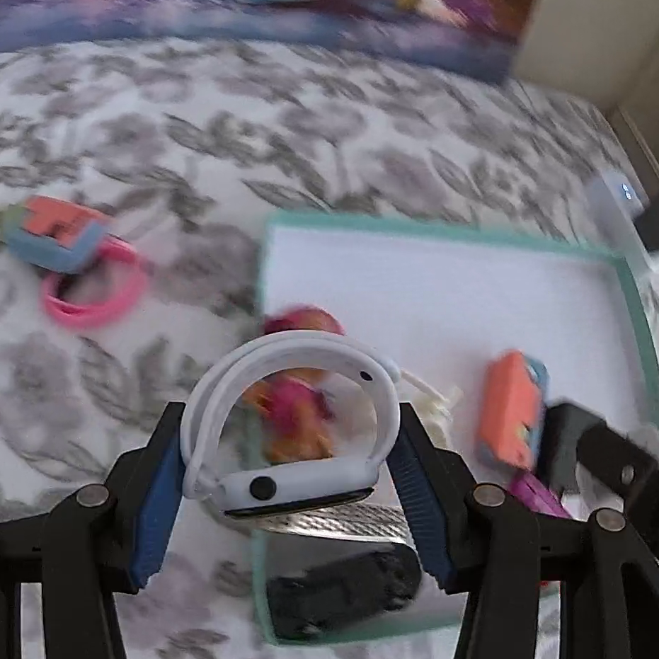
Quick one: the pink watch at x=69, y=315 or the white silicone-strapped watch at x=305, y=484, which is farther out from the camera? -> pink watch
